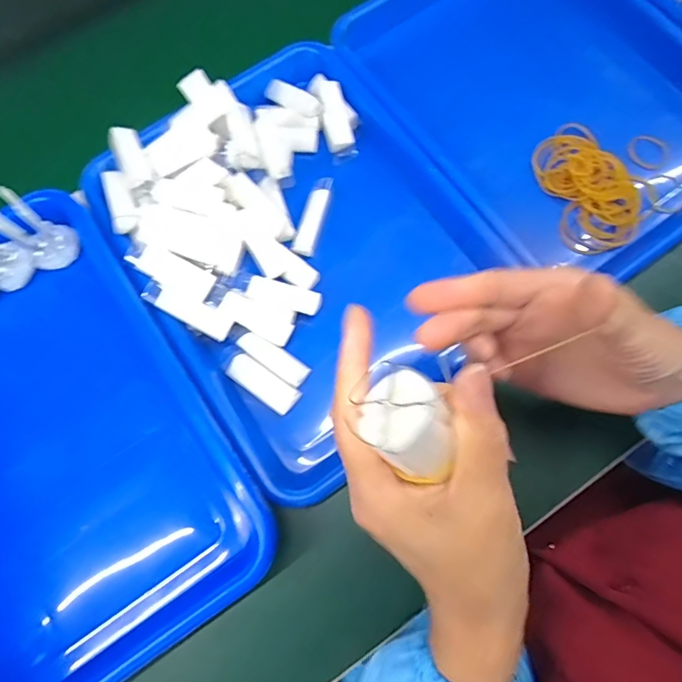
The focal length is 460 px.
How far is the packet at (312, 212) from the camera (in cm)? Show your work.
Endpoints: (325, 178), (300, 255)
True size ≈ 6.7 cm
Size in the image = √((325 − 300)² + (255 − 178)²) = 81 px
Distance from the camera = focal length × true size ÷ size in the image = 460 × 6.7 ÷ 81 = 38.0 cm
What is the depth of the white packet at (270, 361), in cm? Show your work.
Endpoints: (242, 334), (305, 380)
True size ≈ 5.9 cm
Size in the image = √((305 − 242)² + (380 − 334)²) = 78 px
Distance from the camera = focal length × true size ÷ size in the image = 460 × 5.9 ÷ 78 = 34.8 cm
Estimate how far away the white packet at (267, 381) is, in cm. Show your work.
Endpoints: (229, 362), (293, 407)
True size ≈ 5.8 cm
Size in the image = √((293 − 229)² + (407 − 362)²) = 78 px
Distance from the camera = focal length × true size ÷ size in the image = 460 × 5.8 ÷ 78 = 34.2 cm
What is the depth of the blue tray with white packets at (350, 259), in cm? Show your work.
Endpoints: (103, 153), (326, 498)
True size ≈ 33.8 cm
Size in the image = √((326 − 103)² + (498 − 153)²) = 411 px
Distance from the camera = focal length × true size ÷ size in the image = 460 × 33.8 ÷ 411 = 37.8 cm
